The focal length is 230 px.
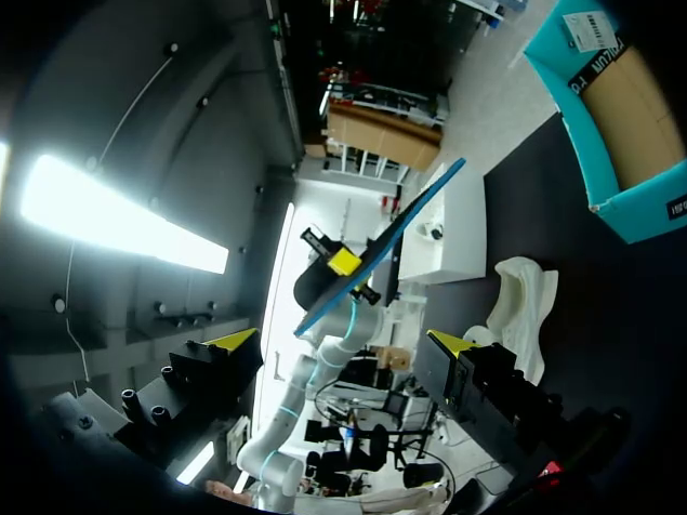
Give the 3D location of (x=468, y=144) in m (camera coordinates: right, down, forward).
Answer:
(1.375, -1.228, 2.013)

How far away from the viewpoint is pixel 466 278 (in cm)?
59.6

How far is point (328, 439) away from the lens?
3981 millimetres

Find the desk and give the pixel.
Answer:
[581,258]

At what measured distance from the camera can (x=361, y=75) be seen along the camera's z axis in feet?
8.712

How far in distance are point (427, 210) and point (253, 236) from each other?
4738 mm

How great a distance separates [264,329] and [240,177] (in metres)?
3.220

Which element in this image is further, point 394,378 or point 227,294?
point 227,294

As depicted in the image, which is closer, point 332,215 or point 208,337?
point 208,337

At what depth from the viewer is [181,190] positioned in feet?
7.787

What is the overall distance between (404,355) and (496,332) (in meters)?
2.822

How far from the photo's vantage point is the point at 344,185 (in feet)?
16.515

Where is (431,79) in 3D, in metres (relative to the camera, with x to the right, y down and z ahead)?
(1.609, -3.241, 3.026)

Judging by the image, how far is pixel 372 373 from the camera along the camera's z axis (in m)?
4.122

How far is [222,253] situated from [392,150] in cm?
292.1

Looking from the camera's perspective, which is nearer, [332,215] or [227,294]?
[227,294]

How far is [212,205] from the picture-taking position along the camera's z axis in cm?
322.4

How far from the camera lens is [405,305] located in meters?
3.537
